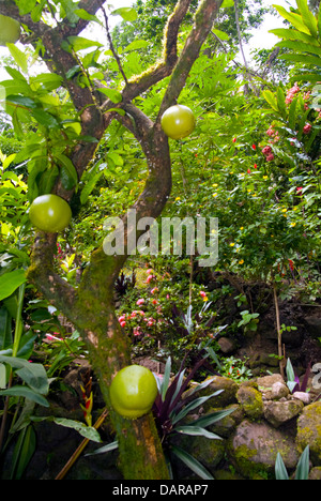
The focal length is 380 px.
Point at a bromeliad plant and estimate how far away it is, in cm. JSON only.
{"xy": [180, 409], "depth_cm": 163.9}
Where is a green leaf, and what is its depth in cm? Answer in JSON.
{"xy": [23, 452], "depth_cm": 139.1}
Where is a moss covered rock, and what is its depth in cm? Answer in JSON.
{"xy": [260, 449], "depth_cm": 146.1}
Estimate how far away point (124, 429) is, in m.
1.162
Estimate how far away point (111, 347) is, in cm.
124.3
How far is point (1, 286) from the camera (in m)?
1.328
